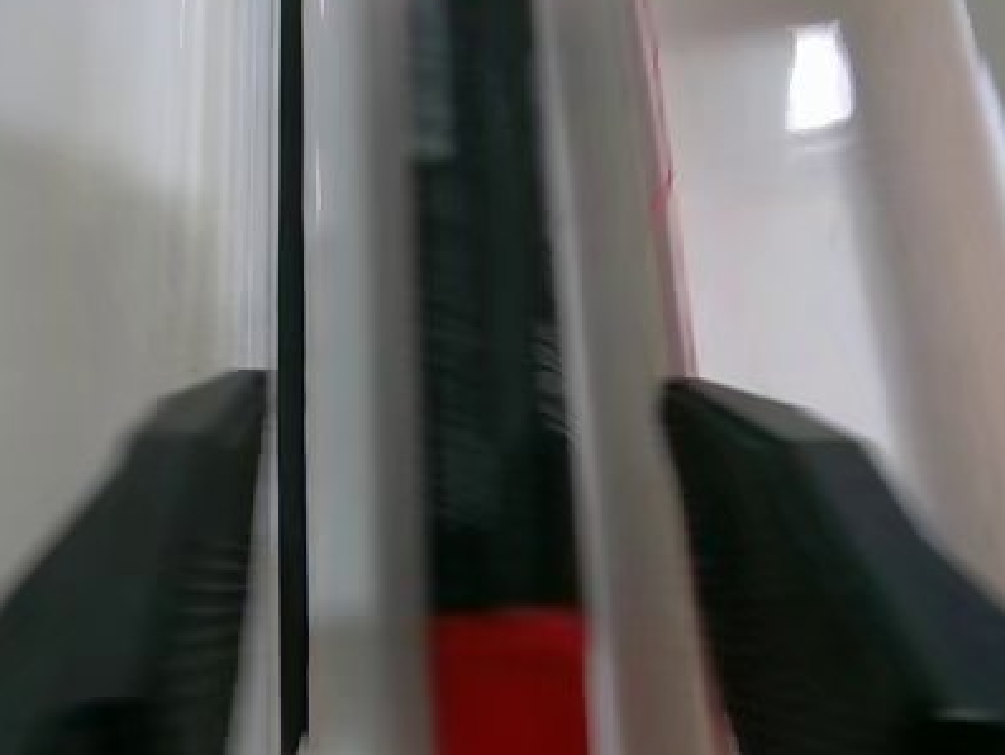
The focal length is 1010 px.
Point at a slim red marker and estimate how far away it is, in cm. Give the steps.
Pixel: (505, 583)
Endpoints: (422, 419), (567, 413)
Apparent size = sqrt((567 - 422)**2 + (419 - 413)**2) = 145 px
Physical size ~ 1.6 cm
Distance = focal length * physical size / apparent size = 1010 * 1.6 / 145 = 11.1 cm
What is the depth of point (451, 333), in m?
0.12
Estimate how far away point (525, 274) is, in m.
0.12
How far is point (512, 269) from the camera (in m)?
0.12
